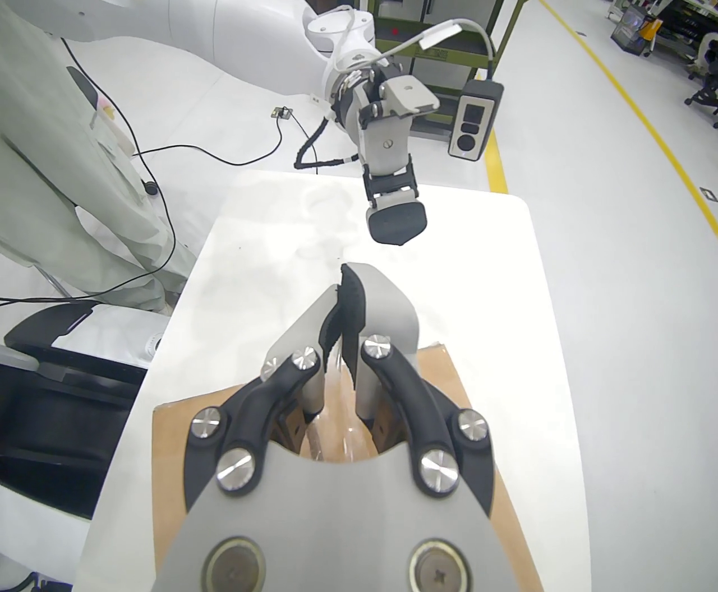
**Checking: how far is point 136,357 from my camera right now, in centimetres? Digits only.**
61.6

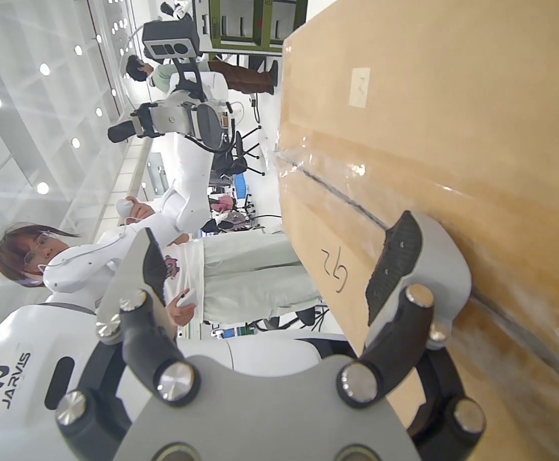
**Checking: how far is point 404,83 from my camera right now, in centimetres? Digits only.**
9.9

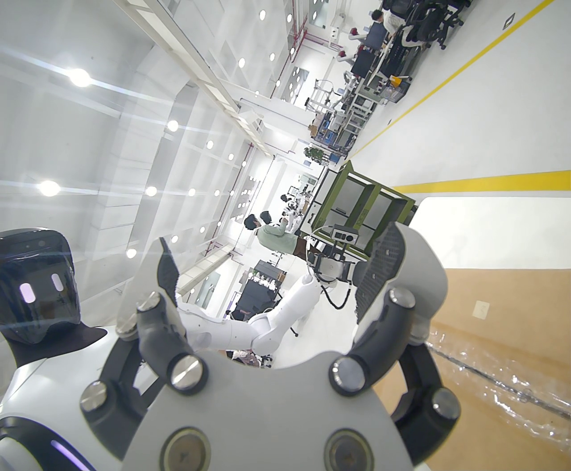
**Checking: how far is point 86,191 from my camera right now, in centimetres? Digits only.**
285.6

